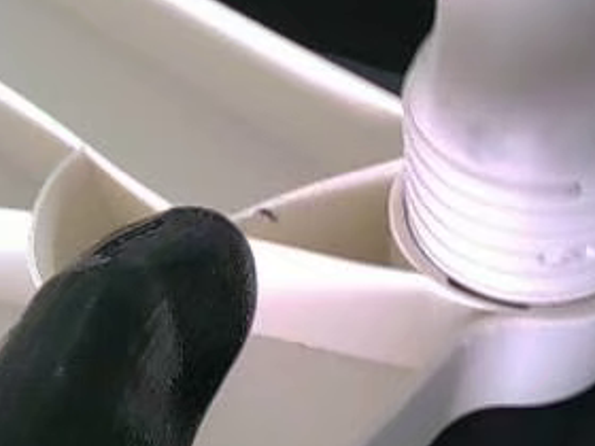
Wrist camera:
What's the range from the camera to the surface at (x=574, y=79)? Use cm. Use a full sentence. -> The camera is separated from the surface at (x=574, y=79) by 12.5 cm.
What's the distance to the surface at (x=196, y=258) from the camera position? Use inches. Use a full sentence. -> The distance between the lens and the surface at (x=196, y=258) is 3.5 in.
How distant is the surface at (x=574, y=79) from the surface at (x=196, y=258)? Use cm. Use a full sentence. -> The vector from the surface at (x=196, y=258) to the surface at (x=574, y=79) has a length of 6.8 cm.
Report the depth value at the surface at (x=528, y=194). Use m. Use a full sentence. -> The camera is separated from the surface at (x=528, y=194) by 0.138 m.
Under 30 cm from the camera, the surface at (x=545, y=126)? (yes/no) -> Yes.
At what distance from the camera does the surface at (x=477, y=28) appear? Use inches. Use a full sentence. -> From where the picture was taken, the surface at (x=477, y=28) is about 5.0 in away.
